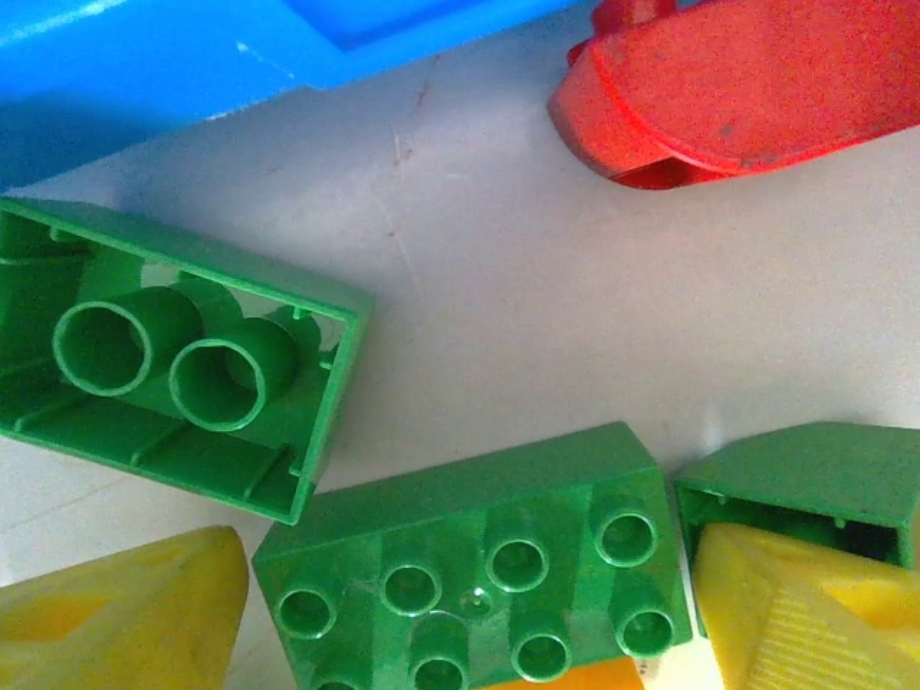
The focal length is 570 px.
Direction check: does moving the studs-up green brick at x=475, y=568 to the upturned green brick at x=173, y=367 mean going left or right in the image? left
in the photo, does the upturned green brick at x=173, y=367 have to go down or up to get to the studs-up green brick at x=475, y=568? down
